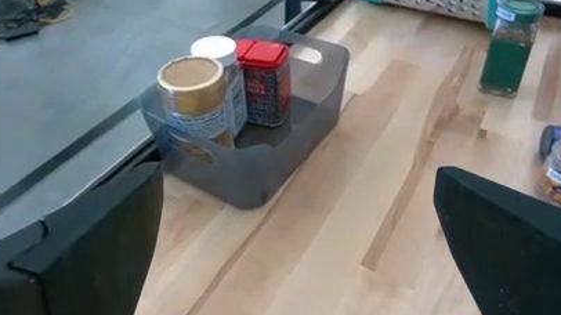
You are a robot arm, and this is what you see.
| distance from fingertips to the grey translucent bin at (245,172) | 24 centimeters |
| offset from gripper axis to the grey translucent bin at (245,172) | 2 centimeters left; 11 centimeters down |
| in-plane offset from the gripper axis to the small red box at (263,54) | 1 centimeter left; 4 centimeters down |
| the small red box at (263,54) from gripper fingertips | 32 centimeters |
